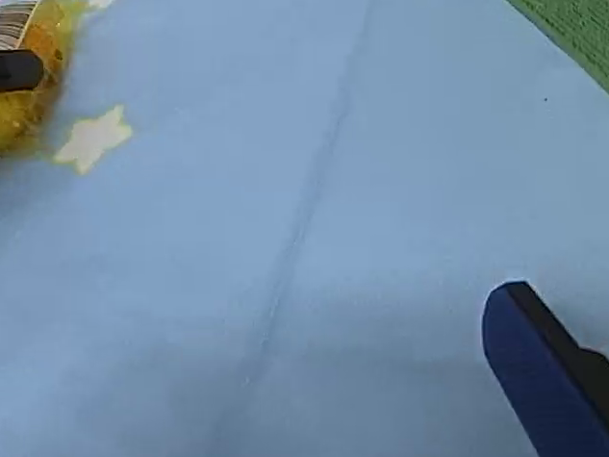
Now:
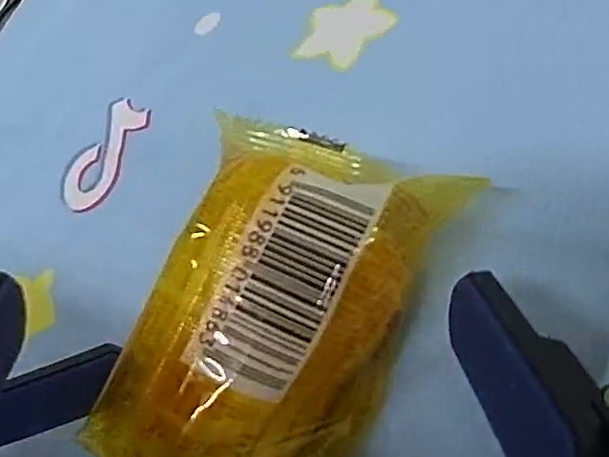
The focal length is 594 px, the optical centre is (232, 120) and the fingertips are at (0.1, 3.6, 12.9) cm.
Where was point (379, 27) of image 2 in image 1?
[118, 139]
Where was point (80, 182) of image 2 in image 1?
out of view
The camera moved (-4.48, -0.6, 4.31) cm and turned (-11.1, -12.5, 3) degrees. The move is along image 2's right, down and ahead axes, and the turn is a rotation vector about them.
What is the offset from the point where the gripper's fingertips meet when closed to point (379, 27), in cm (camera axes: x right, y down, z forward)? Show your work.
Match in image 1: (118, 139)
Lens distortion: small
Without the rotation = (118, 139) rotated by (11.1, 12.5, -3) degrees = (247, 26)
Shift in x = 247 - 379 = -132 px
Pixels from centre = 247 - 232 = 15 px
Depth = (focal length * move right - pixels from centre * move ahead) / shift = (594 * (-4.48) - 15 * 4.31) / (-132) = (-2661.12 - 64.65) / (-132) = -2725.77 / (-132) = 20.6 cm
Right of the camera ~ 5.3 cm
Down from the camera ~ -3.3 cm
From the fingertips = (right, down, depth) - fingertips = (5.3, -3.3, 20.6) - (0.1, 3.6, 12.9) = (5.2, -6.9, 7.7) cm
Between the fingers? no
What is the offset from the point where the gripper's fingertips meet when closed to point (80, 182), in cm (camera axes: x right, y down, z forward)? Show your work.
Match in image 1: out of view, so can't triangulate
Estimated depth ~ 25.0 cm
Right of the camera ~ -6.6 cm
Down from the camera ~ 2.7 cm
From the fingertips = (right, down, depth) - fingertips = (-6.6, 2.7, 25.0) - (0.1, 3.6, 12.9) = (-6.7, -0.9, 12.1) cm
Between the fingers? no
